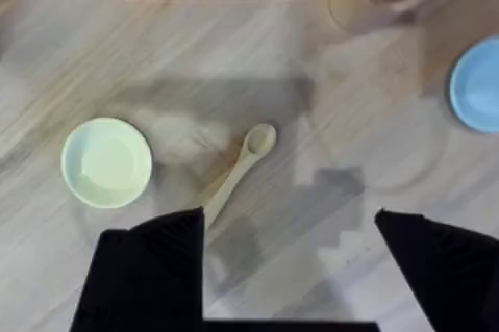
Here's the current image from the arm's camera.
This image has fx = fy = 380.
Q1. The yellow-green plate: how wide, in centimetres? No need to be exact.
A1. 8

Q2. Tell me how far into the scene the spoon sits, measured from the camera. Report lengths in centimetres. No need to be exact.
A2. 33

Q3. Give the depth of the yellow-green plate relative to the camera. Report lengths in centimetres. No need to be exact.
A3. 34

